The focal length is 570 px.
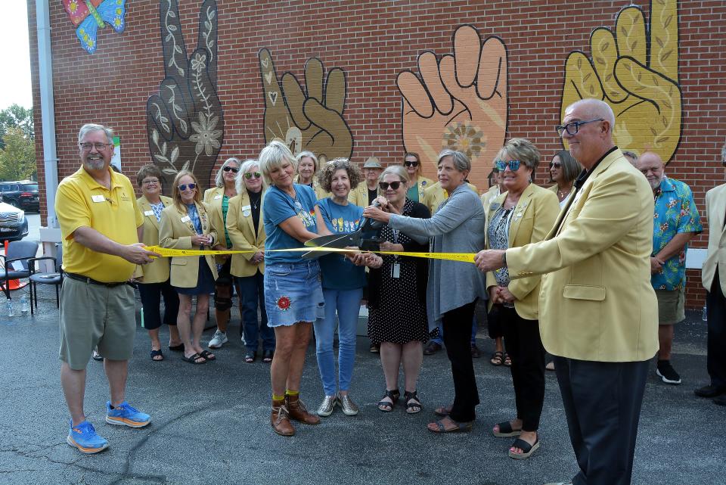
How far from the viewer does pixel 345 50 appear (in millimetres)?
8523

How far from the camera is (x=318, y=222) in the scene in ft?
14.8

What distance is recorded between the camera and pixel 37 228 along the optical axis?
2381cm

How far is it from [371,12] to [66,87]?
6144mm

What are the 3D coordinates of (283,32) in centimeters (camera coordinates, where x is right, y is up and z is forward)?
(-124, 326, 888)

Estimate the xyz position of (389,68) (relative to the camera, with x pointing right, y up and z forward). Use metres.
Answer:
(0.38, 2.54, 8.32)

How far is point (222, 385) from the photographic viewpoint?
212 inches

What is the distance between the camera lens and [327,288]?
15.0ft

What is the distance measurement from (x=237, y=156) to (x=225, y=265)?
3091 mm

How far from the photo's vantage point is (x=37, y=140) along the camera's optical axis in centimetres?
1112

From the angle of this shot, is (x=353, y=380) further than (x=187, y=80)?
No

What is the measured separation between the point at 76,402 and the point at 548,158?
6.20 meters

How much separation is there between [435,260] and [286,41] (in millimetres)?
5841

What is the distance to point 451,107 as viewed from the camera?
810 centimetres

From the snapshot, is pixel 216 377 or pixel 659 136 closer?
pixel 216 377

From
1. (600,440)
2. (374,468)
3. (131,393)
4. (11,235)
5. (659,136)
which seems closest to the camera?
(600,440)

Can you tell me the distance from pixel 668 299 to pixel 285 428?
3731 millimetres

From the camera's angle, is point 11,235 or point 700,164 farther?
point 11,235

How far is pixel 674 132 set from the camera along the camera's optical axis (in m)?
7.18

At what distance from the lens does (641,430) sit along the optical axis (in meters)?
4.29

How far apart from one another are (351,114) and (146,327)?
4.25 metres

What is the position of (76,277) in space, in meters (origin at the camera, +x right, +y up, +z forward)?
(-2.06, -0.25, 4.11)

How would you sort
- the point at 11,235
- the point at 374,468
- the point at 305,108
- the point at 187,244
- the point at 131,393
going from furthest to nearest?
the point at 11,235 → the point at 305,108 → the point at 187,244 → the point at 131,393 → the point at 374,468
